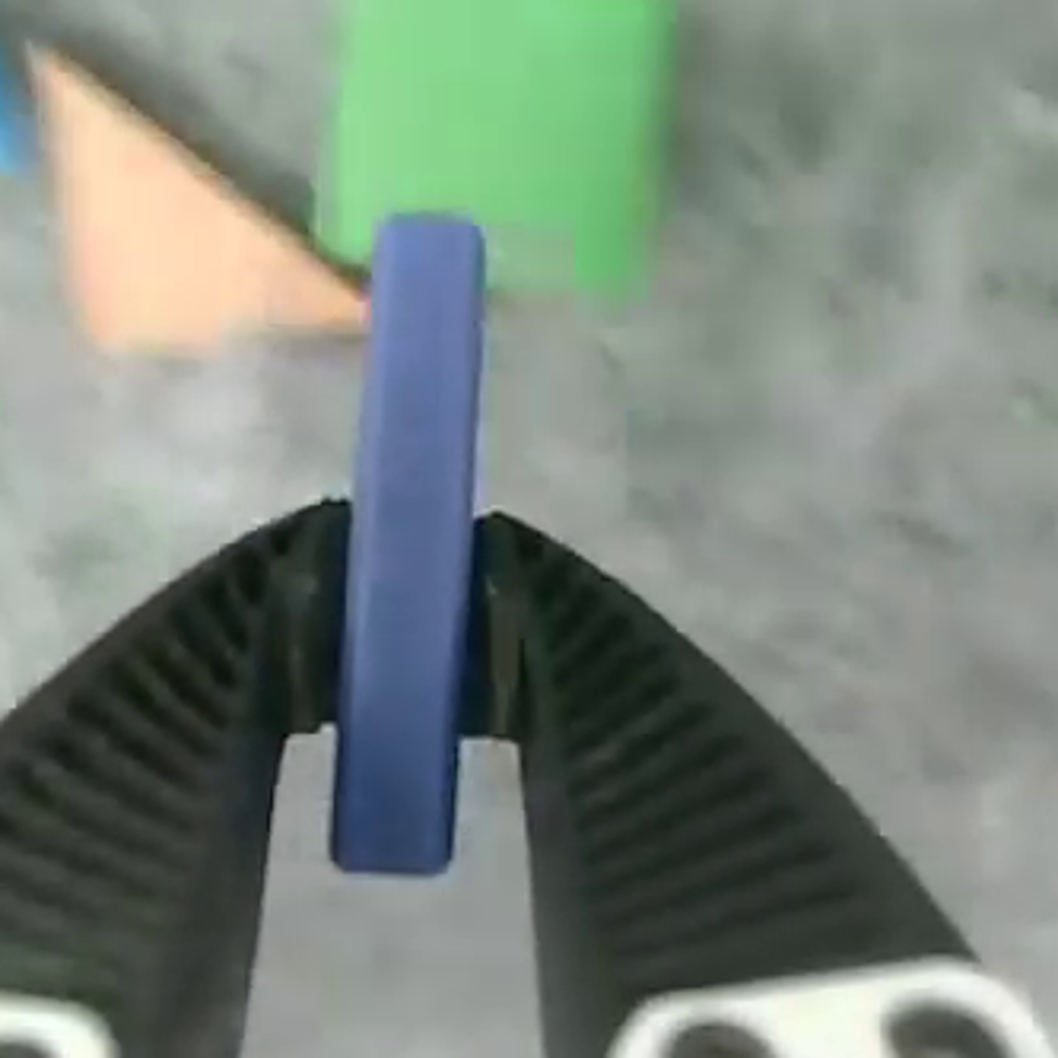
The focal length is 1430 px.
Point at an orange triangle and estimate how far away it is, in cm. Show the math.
Location: (179, 265)
Opposite edges: (82, 330), (211, 168)
Size in the image = √((211 - 82)² + (330 - 168)²) = 207 px
Real size ≈ 2.5 cm
Distance from the camera = focal length · real size / size in the image = 1430 · 2.5 / 207 = 17.3 cm
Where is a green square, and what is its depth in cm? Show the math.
Location: (506, 71)
Opposite edges: (339, 100), (665, 133)
Size in the image = √((665 - 339)² + (133 - 100)²) = 328 px
Real size ≈ 3.6 cm
Distance from the camera = focal length · real size / size in the image = 1430 · 3.6 / 328 = 15.7 cm
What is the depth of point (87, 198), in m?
0.162
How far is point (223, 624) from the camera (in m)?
0.109
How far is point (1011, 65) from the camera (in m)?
0.162
